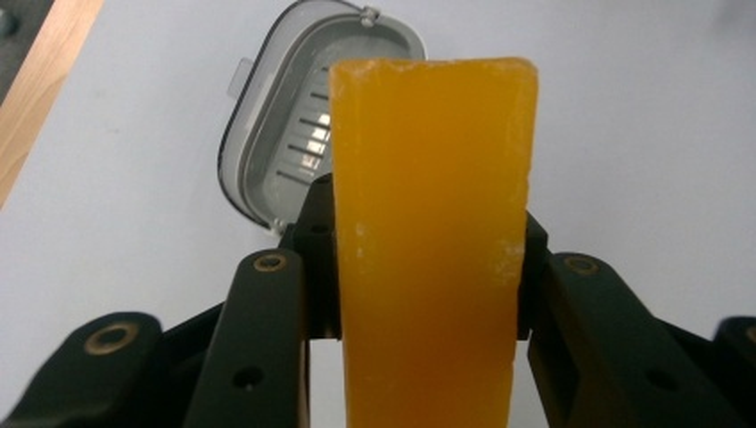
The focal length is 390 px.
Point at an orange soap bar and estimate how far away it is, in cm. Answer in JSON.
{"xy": [432, 120], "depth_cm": 6.9}
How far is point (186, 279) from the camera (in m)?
0.25
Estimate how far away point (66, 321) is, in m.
0.25
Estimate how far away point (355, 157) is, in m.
0.07
